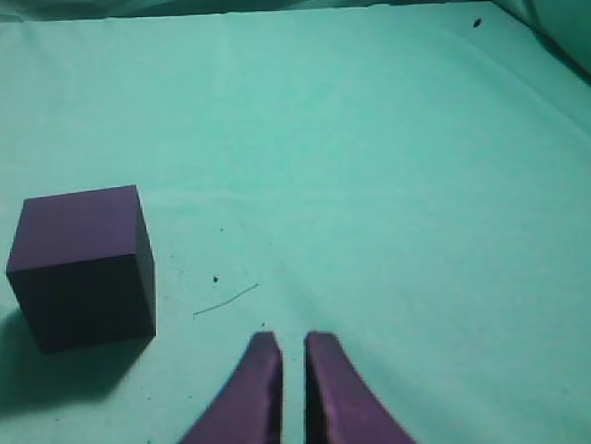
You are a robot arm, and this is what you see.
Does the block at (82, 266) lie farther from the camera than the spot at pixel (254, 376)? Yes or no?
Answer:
yes
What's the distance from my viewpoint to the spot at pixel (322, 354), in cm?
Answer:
~10.3cm
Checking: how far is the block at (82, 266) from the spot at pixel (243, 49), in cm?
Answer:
~36.8cm
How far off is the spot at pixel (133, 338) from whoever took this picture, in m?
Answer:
~0.307m
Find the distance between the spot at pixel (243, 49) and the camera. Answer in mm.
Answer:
~585mm
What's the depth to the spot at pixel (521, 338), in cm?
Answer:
~29.9cm
